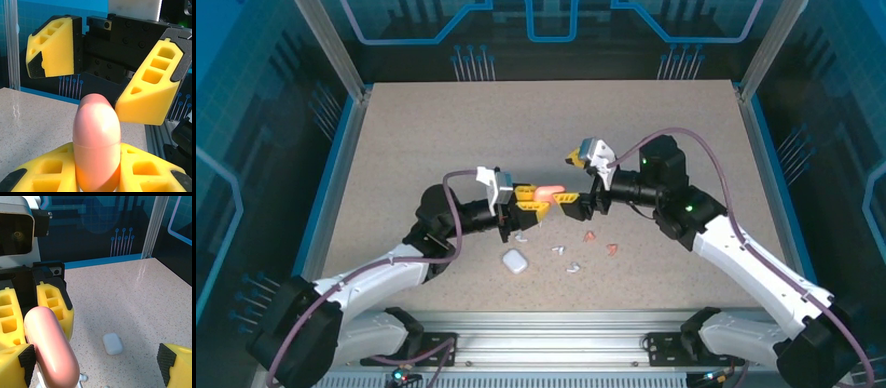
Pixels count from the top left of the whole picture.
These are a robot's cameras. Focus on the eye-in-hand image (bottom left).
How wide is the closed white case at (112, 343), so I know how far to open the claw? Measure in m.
Around 0.045 metres.
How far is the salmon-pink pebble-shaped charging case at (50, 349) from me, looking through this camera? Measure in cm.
Around 8.9 centimetres.
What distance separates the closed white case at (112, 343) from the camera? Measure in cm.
Around 40.4 centimetres.
